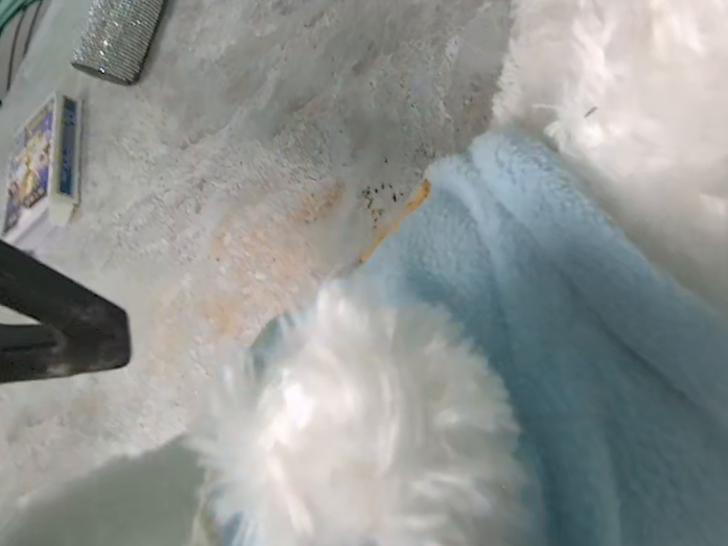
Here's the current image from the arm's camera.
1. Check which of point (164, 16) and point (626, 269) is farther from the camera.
point (164, 16)
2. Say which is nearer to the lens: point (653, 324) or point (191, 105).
point (653, 324)
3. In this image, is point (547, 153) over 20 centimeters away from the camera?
no
